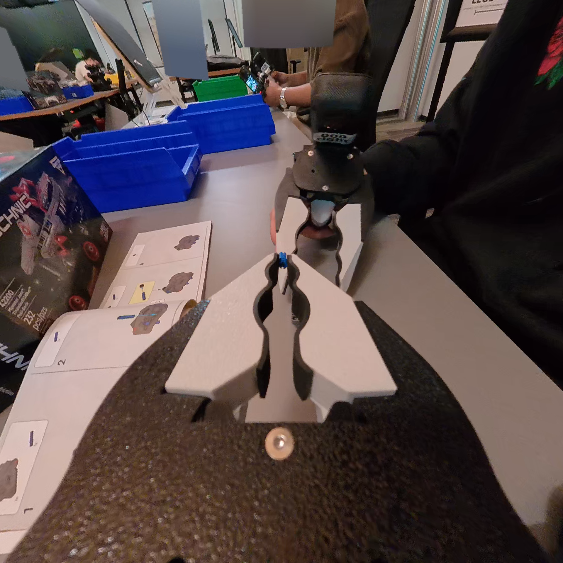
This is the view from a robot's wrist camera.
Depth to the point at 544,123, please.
20.6 cm
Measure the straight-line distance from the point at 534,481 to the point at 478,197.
24.6 cm
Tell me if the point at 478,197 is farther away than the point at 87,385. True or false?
true
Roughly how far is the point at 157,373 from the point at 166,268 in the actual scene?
29.3 cm
